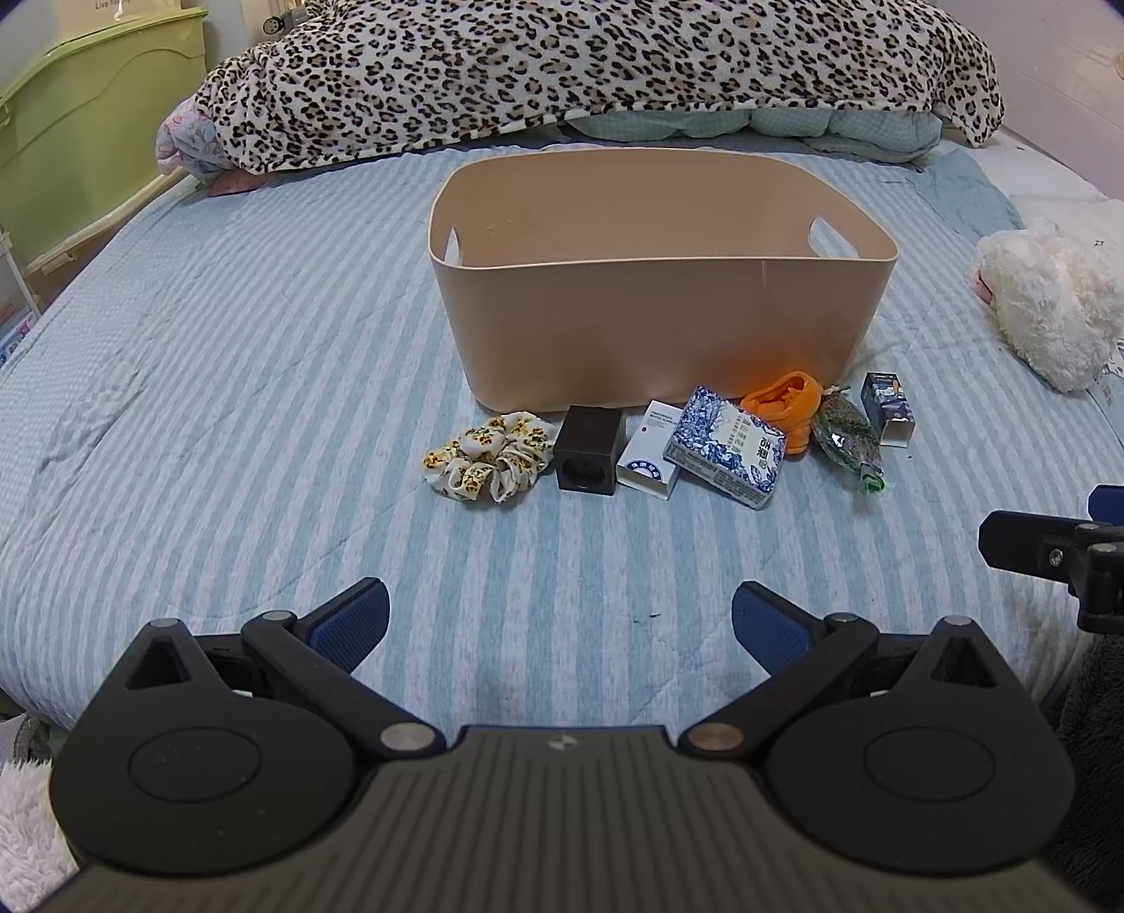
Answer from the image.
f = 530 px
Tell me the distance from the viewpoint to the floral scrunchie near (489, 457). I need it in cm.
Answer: 29.5 cm
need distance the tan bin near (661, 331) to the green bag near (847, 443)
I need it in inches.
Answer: 5.0 in
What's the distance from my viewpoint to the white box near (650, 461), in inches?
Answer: 11.4 in
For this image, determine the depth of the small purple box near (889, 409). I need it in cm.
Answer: 29.1 cm
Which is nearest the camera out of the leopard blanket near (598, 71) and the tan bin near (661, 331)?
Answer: The tan bin
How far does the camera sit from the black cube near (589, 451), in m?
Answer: 0.280 m
